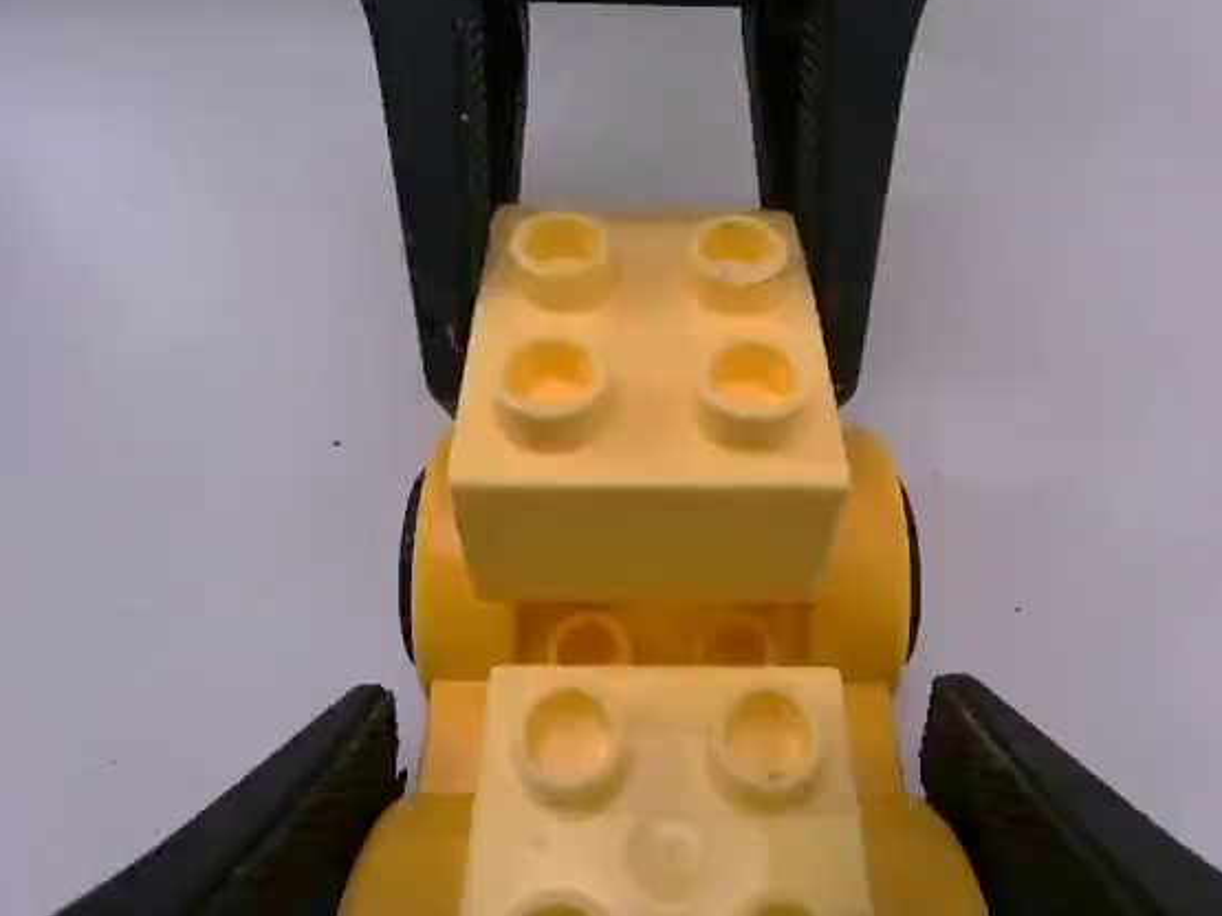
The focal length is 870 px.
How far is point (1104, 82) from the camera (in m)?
0.22
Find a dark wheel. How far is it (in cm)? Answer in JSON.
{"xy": [410, 520], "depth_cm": 9.8}
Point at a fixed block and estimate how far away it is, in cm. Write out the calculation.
Position in the image: (655, 800)
Edge pixels: (476, 800), (857, 800)
Size in the image = 857 - 476 = 381 px
True size: about 3.0 cm
Depth = focal length * true size / size in the image = 870 * 3.0 / 381 = 6.9 cm
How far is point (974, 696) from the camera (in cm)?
8.3
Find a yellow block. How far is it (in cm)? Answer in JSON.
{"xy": [650, 448], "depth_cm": 7.1}
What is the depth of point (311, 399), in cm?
14.8
